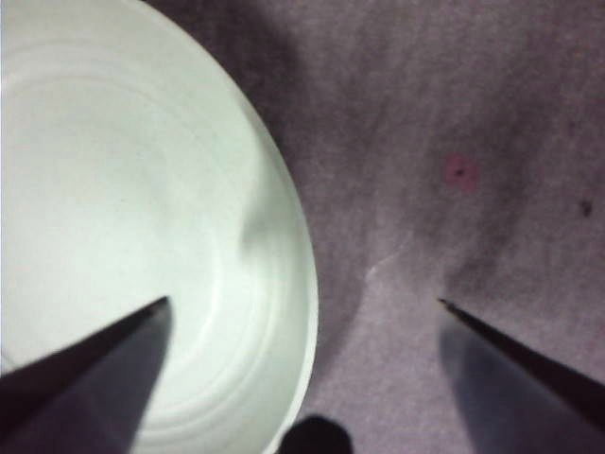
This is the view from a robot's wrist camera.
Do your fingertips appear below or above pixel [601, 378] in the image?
The fingertips appear above pixel [601, 378] in the image.
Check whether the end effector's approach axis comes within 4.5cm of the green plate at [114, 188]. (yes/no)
no
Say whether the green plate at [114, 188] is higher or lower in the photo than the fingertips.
In the photo, the green plate at [114, 188] appears higher than the fingertips.
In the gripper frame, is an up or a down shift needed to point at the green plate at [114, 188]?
In gripper coordinates, the vertical direction toward the green plate at [114, 188] is up.
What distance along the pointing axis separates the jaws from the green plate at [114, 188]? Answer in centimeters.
The axial distance from the jaws to the green plate at [114, 188] is 4.5cm.
